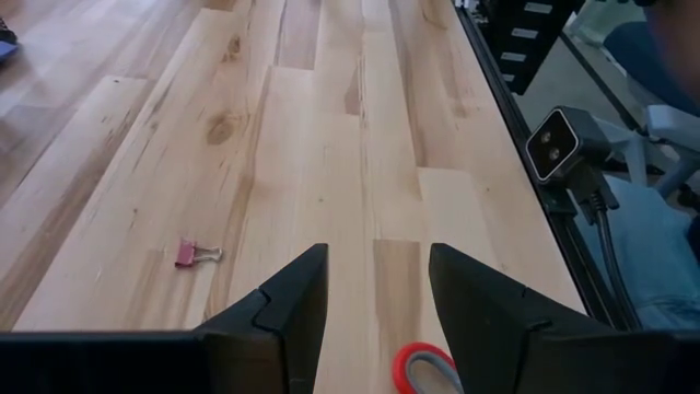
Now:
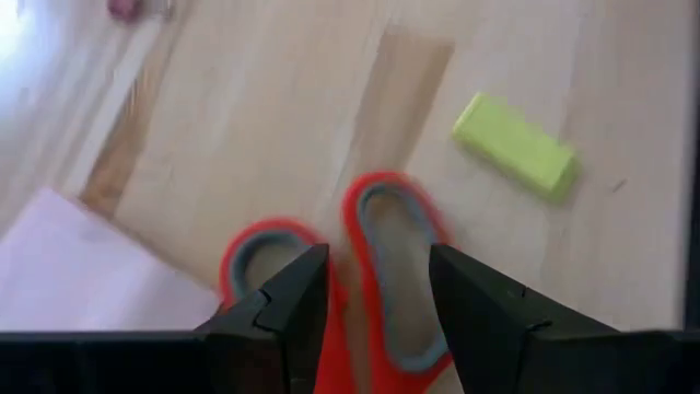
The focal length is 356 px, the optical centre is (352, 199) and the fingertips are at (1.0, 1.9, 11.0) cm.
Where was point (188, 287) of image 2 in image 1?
out of view
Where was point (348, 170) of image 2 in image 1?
[383, 350]
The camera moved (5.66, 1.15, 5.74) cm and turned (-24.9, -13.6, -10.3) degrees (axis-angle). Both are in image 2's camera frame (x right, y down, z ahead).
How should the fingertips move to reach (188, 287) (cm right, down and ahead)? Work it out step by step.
In image 1: out of view, so can't triangulate
Depth by eye ≈ 12.2 cm
Right of the camera = (x - centre x) * depth / focal length = (188 - 352) * 12.2 / 356 = -5.6 cm
Down from the camera = (y - centre y) * depth / focal length = (287 - 199) * 12.2 / 356 = 3.0 cm
From the fingertips = (right, down, depth) - fingertips = (-5.6, 3.0, 12.2) - (1.0, 1.9, 11.0) = (-6.6, 1.1, 1.2) cm
Is that point where the fingertips would close? no
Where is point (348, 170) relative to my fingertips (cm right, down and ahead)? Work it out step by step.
In image 1: (383, 350)
Lens distortion: small
With the camera's turn undone = (383, 350) rotated by (24.9, 13.6, 10.3) degrees = (453, 200)
Parallax in x = 453 - 348 = 105 px
Pixels from centre = 453 - 352 = 101 px
Depth = (focal length * move right - pixels from centre * move ahead) / parallax = (356 * 5.66 - 101 * 5.74) / 105 = (2014.96 - 579.74) / 105 = 1435.22 / 105 = 13.7 cm
Right of the camera = (x - centre x) * depth / focal length = (348 - 352) * 13.7 / 356 = -0.2 cm
Down from the camera = (y - centre y) * depth / focal length = (170 - 199) * 13.7 / 356 = -1.1 cm
From the fingertips = (right, down, depth) - fingertips = (-0.2, -1.1, 13.7) - (1.0, 1.9, 11.0) = (-1.2, -3.0, 2.7) cm
Is that point where the fingertips would close? no
